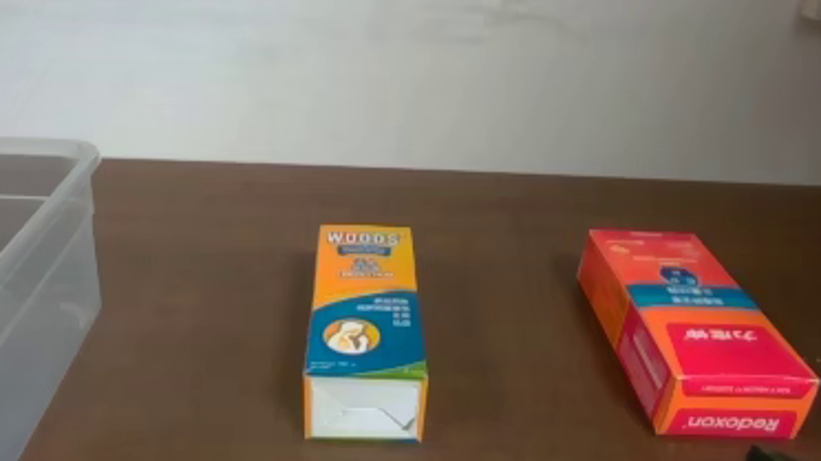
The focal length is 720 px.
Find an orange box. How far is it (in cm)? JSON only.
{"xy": [722, 380], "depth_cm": 32.6}
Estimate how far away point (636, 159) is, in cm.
61.6
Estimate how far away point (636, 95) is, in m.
0.589
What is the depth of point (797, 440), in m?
0.344
